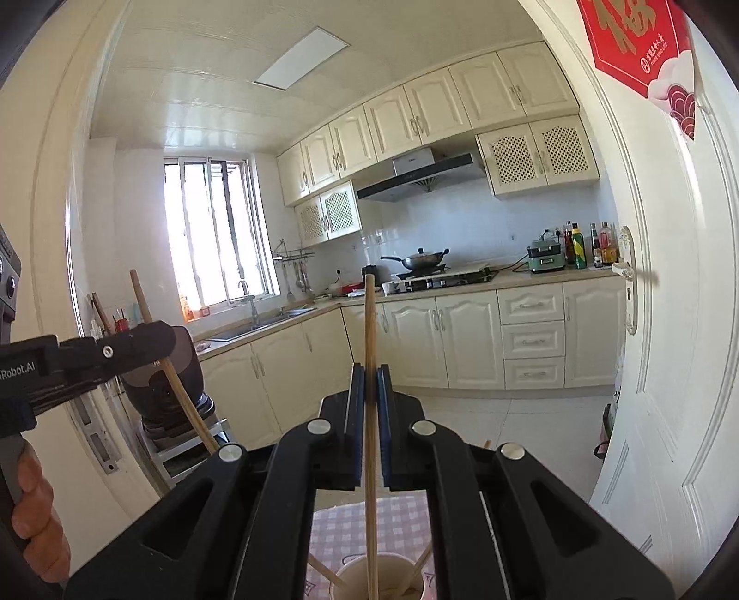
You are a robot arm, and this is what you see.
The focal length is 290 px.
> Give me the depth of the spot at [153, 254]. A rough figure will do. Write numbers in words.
one hundred fifty-six centimetres
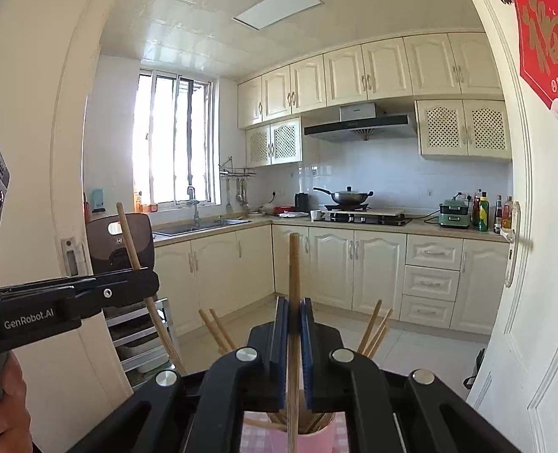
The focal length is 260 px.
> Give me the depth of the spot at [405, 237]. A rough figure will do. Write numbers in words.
one hundred sixty-one centimetres
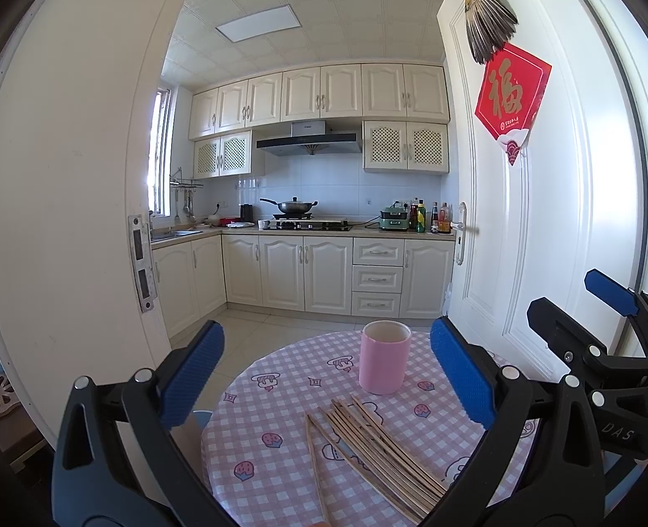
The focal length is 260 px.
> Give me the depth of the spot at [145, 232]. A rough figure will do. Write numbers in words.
thirty-one centimetres
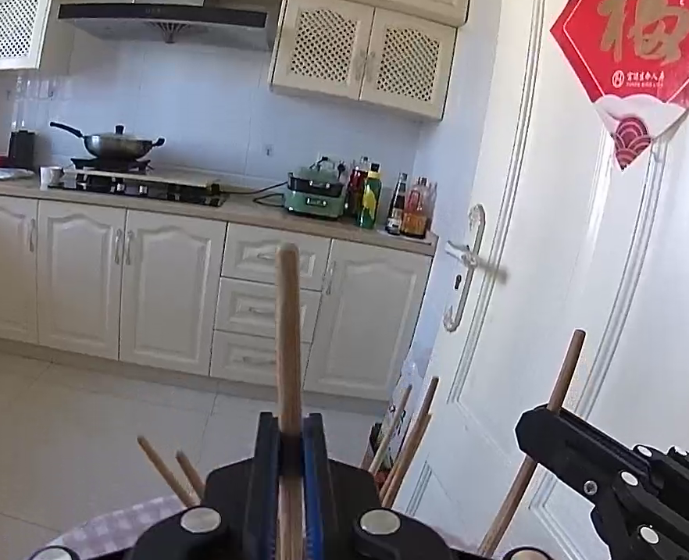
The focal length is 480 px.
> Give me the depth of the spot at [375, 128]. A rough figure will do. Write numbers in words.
two hundred twenty-five centimetres
